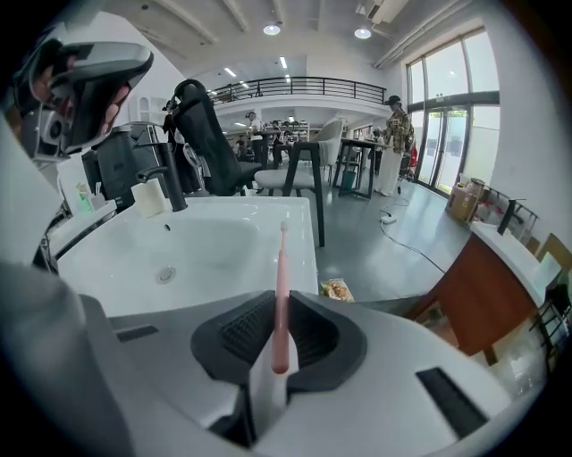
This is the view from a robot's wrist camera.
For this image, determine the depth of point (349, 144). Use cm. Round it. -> It's 150 centimeters away.
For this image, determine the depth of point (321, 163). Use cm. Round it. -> It's 59 centimeters away.
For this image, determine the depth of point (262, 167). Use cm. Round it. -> It's 97 centimeters away.
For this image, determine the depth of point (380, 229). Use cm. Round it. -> It's 109 centimeters away.
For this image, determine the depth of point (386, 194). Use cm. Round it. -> It's 193 centimeters away.
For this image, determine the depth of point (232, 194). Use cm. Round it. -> It's 98 centimeters away.
